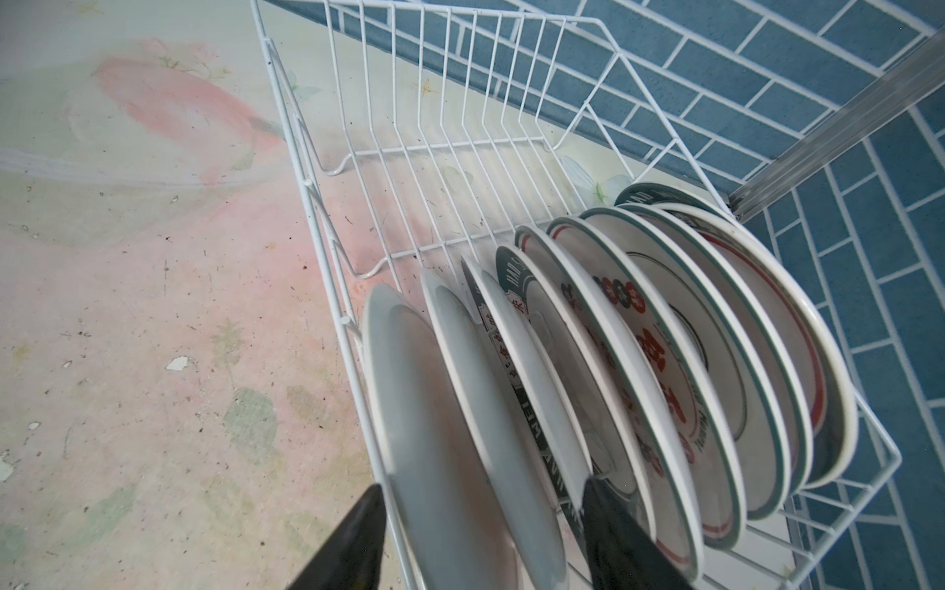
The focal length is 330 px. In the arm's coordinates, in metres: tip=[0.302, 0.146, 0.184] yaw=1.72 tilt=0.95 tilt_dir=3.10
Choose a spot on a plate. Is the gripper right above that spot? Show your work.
Plate: pixel (792, 312)
Going straight down, the gripper lands at: (417, 491)
Gap right in the image ~ 0.160 m
Gap up in the image ~ 0.072 m
Image right, in the arm's axes = (cos(yaw), sin(yaw)) = (cos(1.72), sin(1.72)) = (-0.149, 0.989)
Image up, in the arm's axes = (-sin(yaw), cos(yaw)) = (-0.989, -0.149)
Move = gap right * image right + gap up * image up = 0.160 * (-0.149, 0.989) + 0.072 * (-0.989, -0.149) = (-0.095, 0.148) m
Goal = tip + move = (0.302, 0.146) + (-0.095, 0.148) = (0.207, 0.294) m
Length of the move = sqrt((-0.095)**2 + 0.148**2) = 0.176 m
Lined up (within 0.02 m)? 0.176 >= 0.02, so no
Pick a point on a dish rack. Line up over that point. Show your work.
Dish rack: pixel (457, 136)
Going straight down, the gripper lands at: (417, 491)
Gap right in the image ~ 0.022 m
Gap up in the image ~ 0.354 m
Image right, in the arm's axes = (cos(yaw), sin(yaw)) = (cos(1.72), sin(1.72)) = (-0.149, 0.989)
Image up, in the arm's axes = (-sin(yaw), cos(yaw)) = (-0.989, -0.149)
Move = gap right * image right + gap up * image up = 0.022 * (-0.149, 0.989) + 0.354 * (-0.989, -0.149) = (-0.353, -0.031) m
Goal = tip + move = (0.302, 0.146) + (-0.353, -0.031) = (-0.051, 0.115) m
Length of the move = sqrt((-0.353)**2 + (-0.031)**2) = 0.354 m
Lined up to begin with (within 0.02 m)? 0.354 >= 0.02, so no
